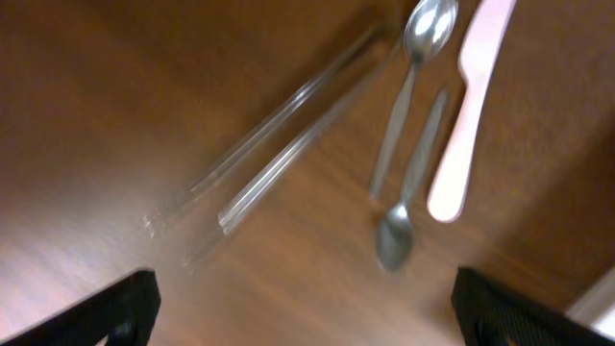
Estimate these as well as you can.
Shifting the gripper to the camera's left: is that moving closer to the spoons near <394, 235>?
no
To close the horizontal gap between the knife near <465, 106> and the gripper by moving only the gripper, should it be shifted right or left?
right
